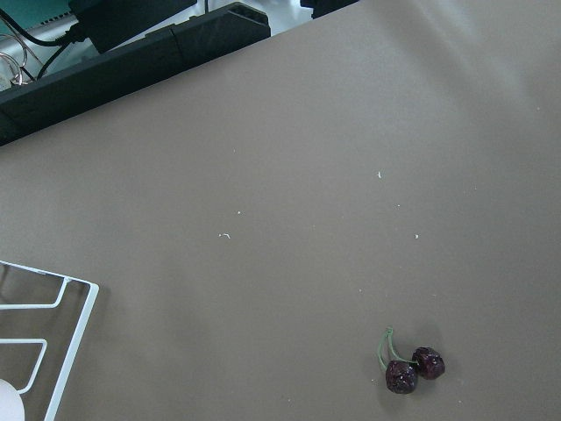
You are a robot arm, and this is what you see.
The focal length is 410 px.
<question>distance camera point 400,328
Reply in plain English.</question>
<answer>Close to 0.37 meters.</answer>
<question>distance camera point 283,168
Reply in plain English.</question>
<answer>Close to 0.42 meters.</answer>
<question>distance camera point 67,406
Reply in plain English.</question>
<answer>Close to 0.35 meters.</answer>
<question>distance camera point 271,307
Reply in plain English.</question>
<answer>Close to 0.37 meters.</answer>
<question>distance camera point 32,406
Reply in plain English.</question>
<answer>Close to 0.35 meters.</answer>
